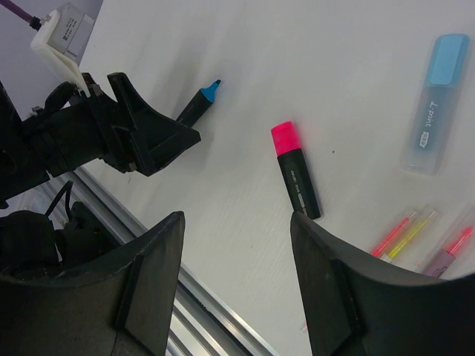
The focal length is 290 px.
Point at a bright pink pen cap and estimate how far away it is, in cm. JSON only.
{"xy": [286, 139], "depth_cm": 30.2}
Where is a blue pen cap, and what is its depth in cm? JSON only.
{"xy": [450, 47], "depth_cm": 23.5}
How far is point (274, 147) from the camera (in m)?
0.325
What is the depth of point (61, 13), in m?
0.238
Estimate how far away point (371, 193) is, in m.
0.267
